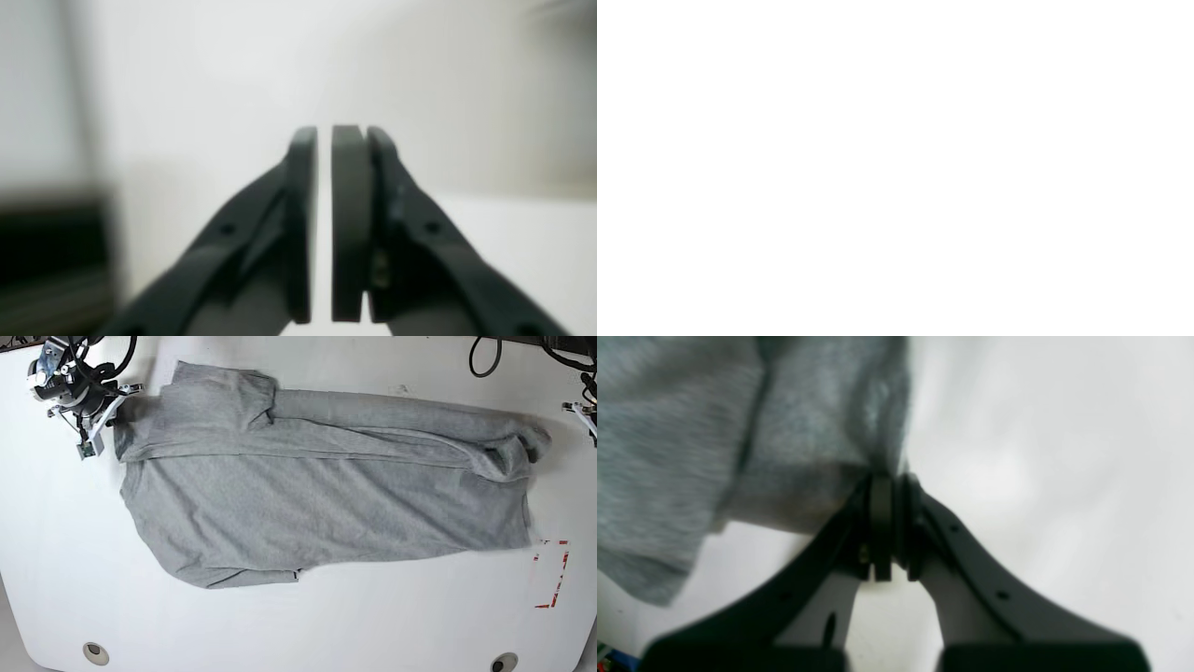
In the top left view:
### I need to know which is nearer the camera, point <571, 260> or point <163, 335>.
point <163, 335>

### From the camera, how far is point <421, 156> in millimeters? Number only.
207

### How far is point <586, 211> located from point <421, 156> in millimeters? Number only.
71

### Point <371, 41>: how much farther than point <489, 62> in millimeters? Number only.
34

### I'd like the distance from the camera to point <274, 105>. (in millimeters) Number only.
257

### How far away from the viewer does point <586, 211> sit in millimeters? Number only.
169

